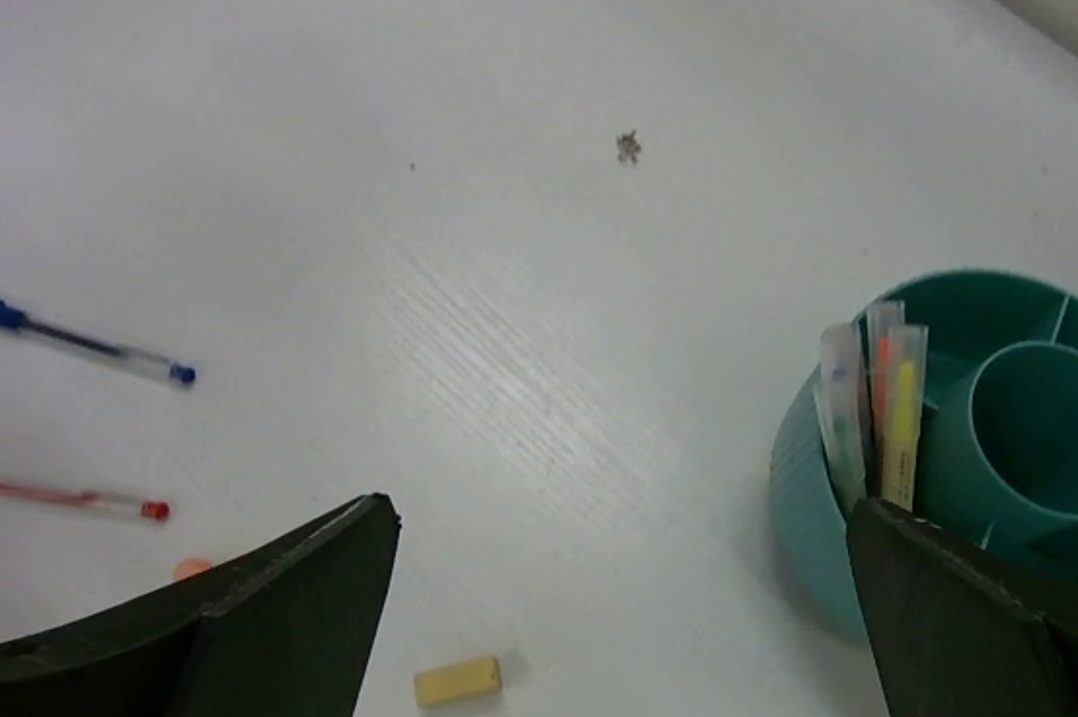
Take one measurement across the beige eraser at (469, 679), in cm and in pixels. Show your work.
True span ~ 3.3 cm
Edges: (415, 692), (499, 672)
Apparent span = sqrt((499 - 415)**2 + (692 - 672)**2) = 86 px
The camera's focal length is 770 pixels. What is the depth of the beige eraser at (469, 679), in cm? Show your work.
Depth = focal length * true span / apparent span = 770 * 3.3 / 86 = 29.5 cm
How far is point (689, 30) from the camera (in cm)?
45.3
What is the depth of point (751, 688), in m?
0.325
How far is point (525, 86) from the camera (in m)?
0.428
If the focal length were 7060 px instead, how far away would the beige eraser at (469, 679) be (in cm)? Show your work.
Depth = focal length * true span / apparent span = 7060 * 3.3 / 86 = 270.9 cm
